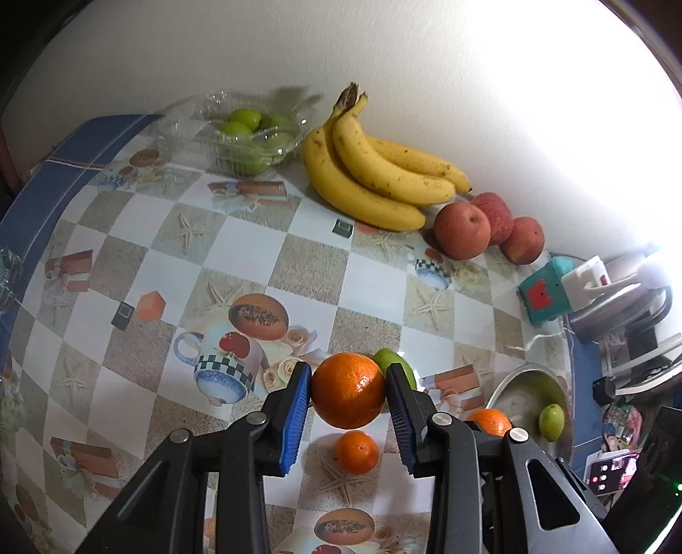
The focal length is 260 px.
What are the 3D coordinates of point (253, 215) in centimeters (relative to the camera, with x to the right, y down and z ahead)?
(-9.5, -8.8, 25.0)

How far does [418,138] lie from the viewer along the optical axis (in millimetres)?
310

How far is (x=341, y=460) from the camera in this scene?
0.164 meters

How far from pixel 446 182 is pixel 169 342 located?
1.081 ft

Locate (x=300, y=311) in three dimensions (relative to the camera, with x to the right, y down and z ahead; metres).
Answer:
(-0.039, 0.010, 0.227)

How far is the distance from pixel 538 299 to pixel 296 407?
0.371 metres

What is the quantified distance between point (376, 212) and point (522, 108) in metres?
0.284

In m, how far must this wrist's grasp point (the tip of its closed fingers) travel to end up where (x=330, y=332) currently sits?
0.099

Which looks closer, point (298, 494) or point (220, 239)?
point (298, 494)

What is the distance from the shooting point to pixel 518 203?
35.7 centimetres

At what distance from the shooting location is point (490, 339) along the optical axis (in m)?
0.279

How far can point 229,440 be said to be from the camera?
0.061m

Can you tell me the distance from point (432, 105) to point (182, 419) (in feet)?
1.462

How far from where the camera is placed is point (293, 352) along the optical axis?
212 mm

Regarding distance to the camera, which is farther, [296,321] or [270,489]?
[296,321]

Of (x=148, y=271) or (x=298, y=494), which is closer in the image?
(x=298, y=494)

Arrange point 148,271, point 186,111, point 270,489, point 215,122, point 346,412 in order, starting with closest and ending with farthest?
point 346,412
point 270,489
point 148,271
point 186,111
point 215,122

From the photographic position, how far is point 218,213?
23.8 centimetres

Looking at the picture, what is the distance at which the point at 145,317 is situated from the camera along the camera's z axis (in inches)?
7.10

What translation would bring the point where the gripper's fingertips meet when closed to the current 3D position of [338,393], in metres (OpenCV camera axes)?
(-0.003, 0.003, -0.029)

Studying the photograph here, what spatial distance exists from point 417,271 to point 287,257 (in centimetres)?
14.1

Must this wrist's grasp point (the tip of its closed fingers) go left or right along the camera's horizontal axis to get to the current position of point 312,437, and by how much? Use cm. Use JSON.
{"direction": "left", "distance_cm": 2.6}

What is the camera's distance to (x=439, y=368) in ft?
0.804

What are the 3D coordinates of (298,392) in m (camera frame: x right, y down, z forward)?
(-0.017, 0.033, 0.089)

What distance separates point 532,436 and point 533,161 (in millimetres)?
405

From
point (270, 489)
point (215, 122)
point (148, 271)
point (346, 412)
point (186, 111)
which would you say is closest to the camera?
point (346, 412)

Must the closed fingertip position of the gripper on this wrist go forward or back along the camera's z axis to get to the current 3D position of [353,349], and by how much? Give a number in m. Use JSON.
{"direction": "forward", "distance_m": 0.097}
